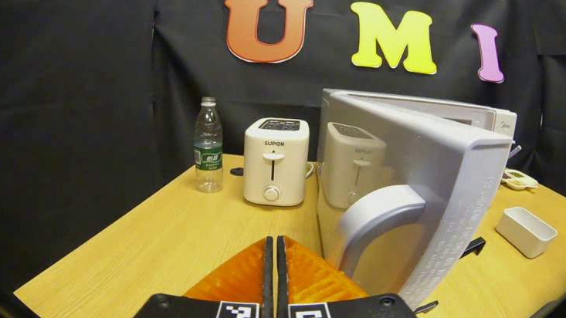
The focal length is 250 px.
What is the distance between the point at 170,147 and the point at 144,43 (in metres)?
0.44

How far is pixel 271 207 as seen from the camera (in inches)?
18.61

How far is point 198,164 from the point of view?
0.49m

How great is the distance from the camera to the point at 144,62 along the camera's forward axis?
2.198 feet

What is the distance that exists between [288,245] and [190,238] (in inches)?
10.96

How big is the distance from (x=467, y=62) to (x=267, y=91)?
816 mm

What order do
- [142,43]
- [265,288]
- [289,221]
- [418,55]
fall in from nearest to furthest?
[265,288]
[289,221]
[142,43]
[418,55]

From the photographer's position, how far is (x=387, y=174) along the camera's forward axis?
156 millimetres

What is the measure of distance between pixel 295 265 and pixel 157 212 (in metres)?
0.38

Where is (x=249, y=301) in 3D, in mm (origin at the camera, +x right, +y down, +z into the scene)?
(-13, 66, 84)

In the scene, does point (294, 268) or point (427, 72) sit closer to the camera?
point (294, 268)

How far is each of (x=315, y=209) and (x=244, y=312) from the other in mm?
407

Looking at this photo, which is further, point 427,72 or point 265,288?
point 427,72

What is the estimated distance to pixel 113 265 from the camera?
25.2cm

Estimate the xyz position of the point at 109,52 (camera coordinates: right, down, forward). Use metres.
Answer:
(-0.534, -0.348, 0.545)

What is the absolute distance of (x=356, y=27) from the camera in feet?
2.39

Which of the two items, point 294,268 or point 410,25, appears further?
point 410,25

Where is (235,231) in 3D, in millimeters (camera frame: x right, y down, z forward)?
(-78, 138, 387)

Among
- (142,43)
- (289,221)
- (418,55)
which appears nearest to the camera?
(289,221)

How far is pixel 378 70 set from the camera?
0.78 m

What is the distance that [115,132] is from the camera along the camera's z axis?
0.65 m

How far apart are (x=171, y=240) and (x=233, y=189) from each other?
8.53 inches

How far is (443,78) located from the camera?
0.75 metres
